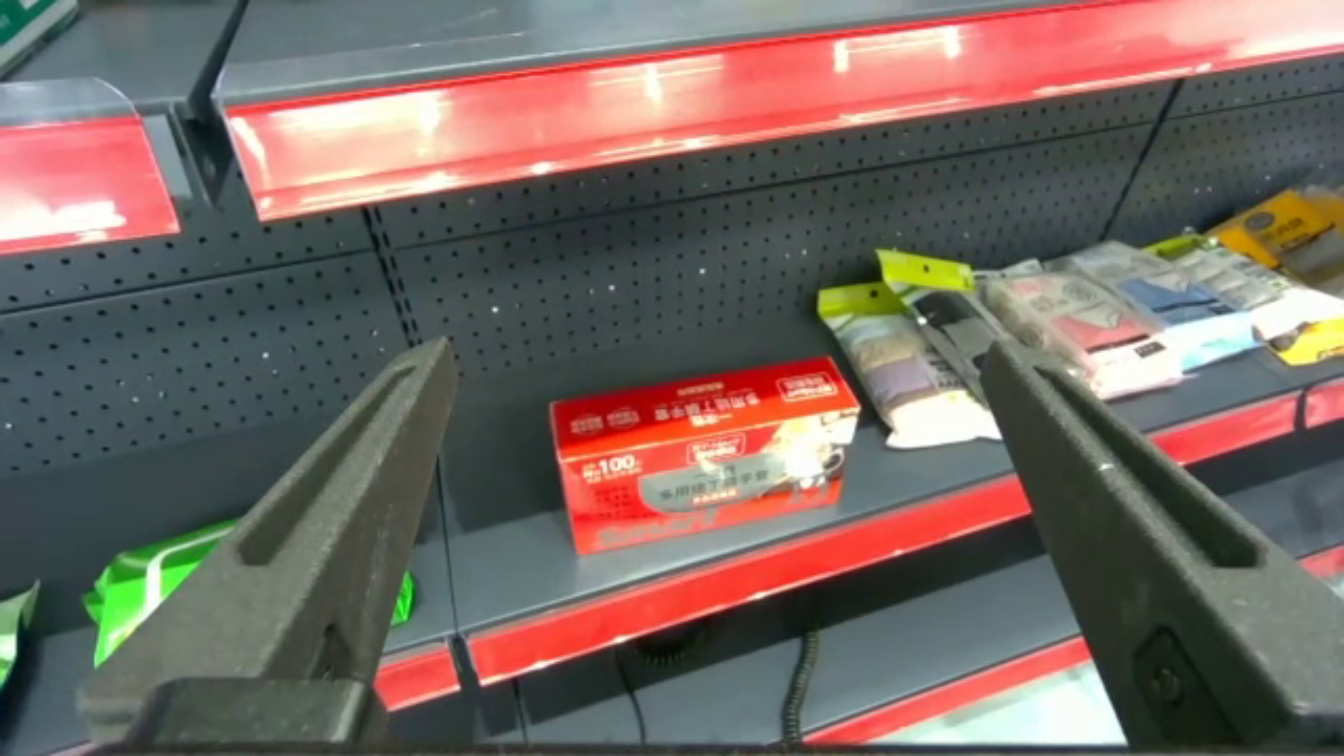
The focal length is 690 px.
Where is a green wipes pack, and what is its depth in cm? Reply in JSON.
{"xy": [148, 570], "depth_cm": 52.2}
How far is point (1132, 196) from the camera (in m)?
0.86
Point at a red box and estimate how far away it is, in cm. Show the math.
Pixel: (698, 454)
Endpoints: (564, 479), (855, 423)
Apparent size = sqrt((855 - 564)^2 + (479 - 423)^2) = 296 px
Real size ≈ 23.2 cm
Depth = focal length * real size / apparent size = 690 * 23.2 / 296 = 54.1 cm
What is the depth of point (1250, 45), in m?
0.35
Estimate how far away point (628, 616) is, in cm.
56.7
